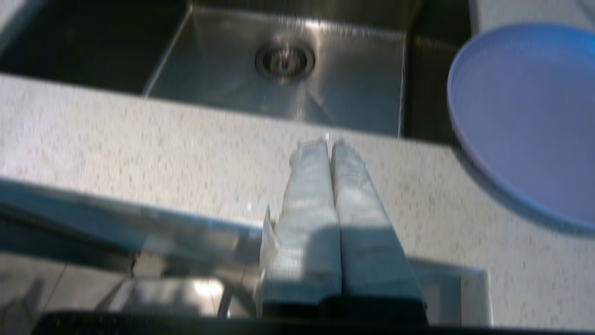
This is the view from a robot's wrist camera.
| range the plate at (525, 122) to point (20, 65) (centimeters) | 51 |
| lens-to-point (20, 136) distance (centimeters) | 26 |
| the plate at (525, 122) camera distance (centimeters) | 25 |
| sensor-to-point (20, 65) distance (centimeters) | 33 |
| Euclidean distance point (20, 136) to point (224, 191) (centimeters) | 19 |
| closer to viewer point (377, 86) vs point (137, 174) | point (137, 174) |
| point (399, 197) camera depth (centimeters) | 23 |
